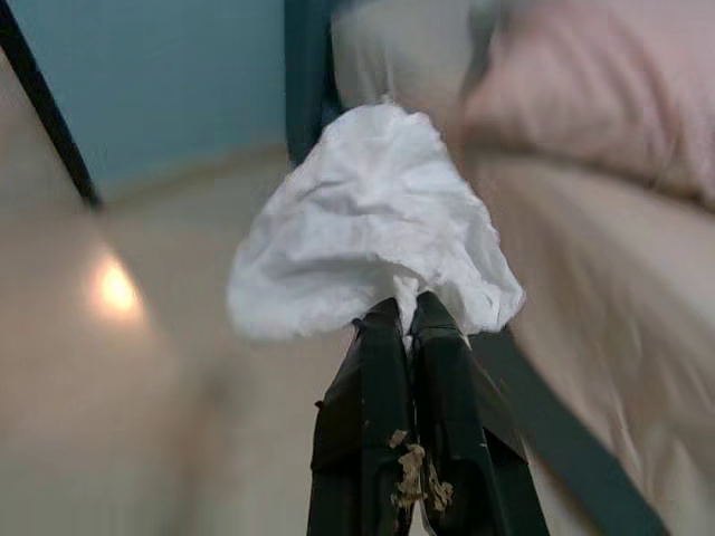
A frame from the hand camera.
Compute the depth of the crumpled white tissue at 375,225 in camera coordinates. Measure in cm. In this image, the depth of the crumpled white tissue at 375,225 is roughly 11.4 centimetres.
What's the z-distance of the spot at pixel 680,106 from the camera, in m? In this image, the depth of the spot at pixel 680,106 is roughly 0.502 metres.
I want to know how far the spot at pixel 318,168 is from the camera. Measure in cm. The spot at pixel 318,168 lies at roughly 12.4 centimetres from the camera.
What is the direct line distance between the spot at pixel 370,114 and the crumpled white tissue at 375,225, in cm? Measured in 3D, the distance from the spot at pixel 370,114 to the crumpled white tissue at 375,225 is 4.0 centimetres.
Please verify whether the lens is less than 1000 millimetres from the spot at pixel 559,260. Yes.
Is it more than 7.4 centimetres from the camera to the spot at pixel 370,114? Yes.
